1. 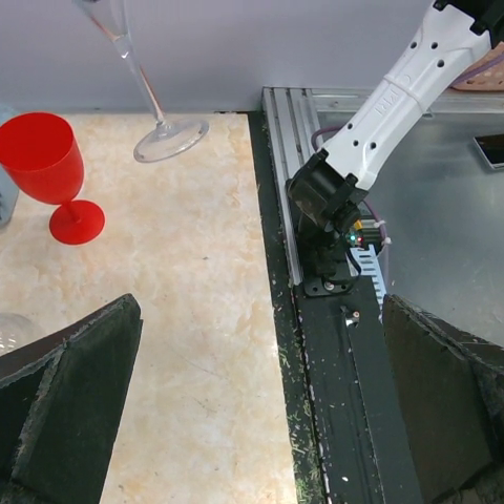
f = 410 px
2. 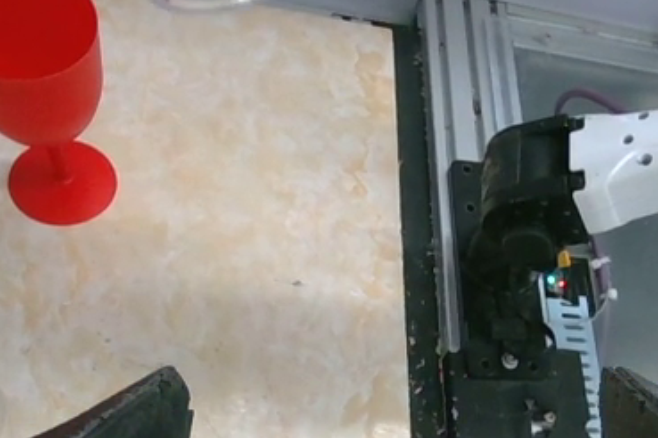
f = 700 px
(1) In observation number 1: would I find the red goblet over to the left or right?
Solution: left
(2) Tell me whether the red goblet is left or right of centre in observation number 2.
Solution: left
